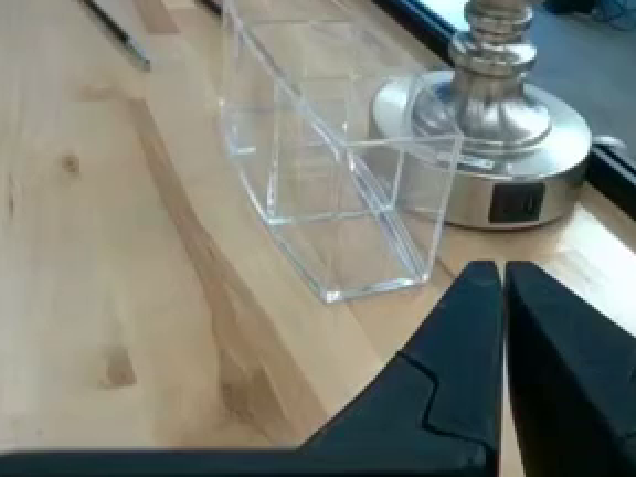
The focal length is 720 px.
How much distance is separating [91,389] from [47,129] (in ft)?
0.61

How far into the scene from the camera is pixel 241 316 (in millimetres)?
315

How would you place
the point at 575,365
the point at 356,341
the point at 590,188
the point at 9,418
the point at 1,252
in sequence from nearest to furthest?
1. the point at 575,365
2. the point at 9,418
3. the point at 356,341
4. the point at 1,252
5. the point at 590,188

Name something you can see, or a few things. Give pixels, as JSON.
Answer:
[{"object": "clear box", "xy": [323, 135]}]

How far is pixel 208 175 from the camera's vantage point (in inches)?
15.48

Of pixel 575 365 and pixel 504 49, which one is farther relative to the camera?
pixel 504 49

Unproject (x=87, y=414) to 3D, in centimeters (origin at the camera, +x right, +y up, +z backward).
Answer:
(-7.8, -6.0, -27.3)

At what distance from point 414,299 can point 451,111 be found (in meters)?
0.11

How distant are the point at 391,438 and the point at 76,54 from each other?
1.588 ft

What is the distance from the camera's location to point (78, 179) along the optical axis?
38.0 cm

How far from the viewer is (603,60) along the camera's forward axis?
2818 millimetres

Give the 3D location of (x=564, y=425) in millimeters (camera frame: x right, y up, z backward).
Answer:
(26, -19, -73)

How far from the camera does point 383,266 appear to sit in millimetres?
343

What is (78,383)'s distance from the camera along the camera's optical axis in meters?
0.28

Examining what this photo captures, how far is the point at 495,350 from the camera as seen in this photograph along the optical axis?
0.246 ft

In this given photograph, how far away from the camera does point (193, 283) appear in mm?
327

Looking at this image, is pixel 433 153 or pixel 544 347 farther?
pixel 433 153

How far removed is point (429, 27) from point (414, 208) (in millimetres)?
255
